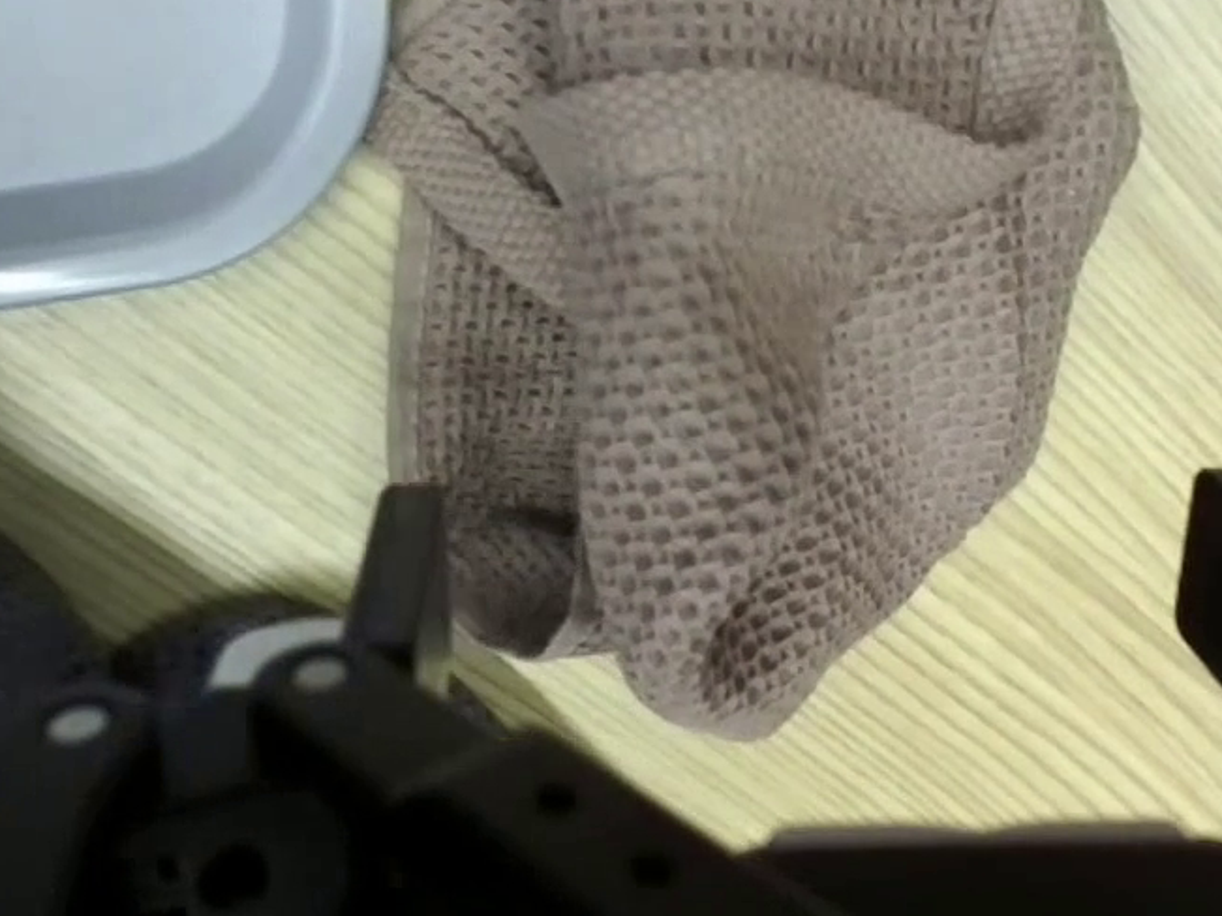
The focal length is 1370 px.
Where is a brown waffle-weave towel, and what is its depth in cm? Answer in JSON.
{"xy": [759, 122], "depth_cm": 22.4}
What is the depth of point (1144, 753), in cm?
35.9
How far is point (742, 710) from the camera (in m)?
0.26
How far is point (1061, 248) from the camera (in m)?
0.27
